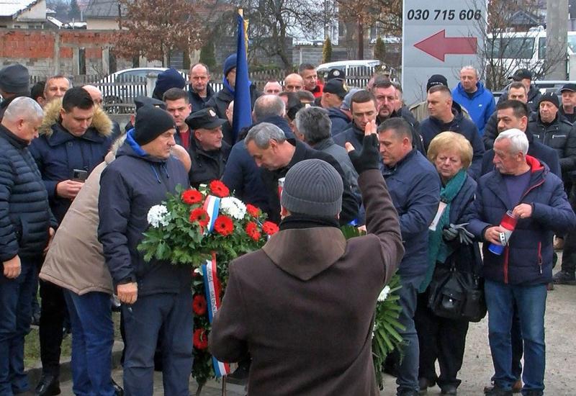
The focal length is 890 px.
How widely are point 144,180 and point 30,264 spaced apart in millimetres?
1406

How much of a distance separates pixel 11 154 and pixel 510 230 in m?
3.34

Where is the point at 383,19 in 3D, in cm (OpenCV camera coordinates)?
(350, -653, 3266)

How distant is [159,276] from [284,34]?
3940cm

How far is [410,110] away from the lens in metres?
9.59

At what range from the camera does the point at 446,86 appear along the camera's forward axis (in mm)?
8641

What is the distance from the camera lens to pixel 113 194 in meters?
5.24

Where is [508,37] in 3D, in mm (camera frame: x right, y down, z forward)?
(3893, -2839, 15711)

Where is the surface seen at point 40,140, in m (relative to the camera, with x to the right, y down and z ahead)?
(-1.80, -0.42, 6.49)

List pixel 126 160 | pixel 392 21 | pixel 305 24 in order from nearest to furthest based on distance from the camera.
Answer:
pixel 126 160 → pixel 392 21 → pixel 305 24

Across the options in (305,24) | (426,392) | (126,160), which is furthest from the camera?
(305,24)

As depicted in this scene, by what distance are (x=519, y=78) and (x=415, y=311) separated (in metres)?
7.10

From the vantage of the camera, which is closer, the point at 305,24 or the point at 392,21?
the point at 392,21

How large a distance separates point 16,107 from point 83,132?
66cm

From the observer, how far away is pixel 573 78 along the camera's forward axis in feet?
106

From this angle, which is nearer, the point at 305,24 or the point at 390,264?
the point at 390,264

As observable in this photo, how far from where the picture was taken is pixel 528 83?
1261 centimetres

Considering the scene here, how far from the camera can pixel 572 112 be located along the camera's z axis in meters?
11.0

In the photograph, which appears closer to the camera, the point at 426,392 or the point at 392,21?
the point at 426,392

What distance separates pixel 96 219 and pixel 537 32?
55.4ft

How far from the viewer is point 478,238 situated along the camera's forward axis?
6.14 metres

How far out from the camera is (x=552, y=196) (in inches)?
240

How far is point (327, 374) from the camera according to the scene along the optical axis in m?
3.12
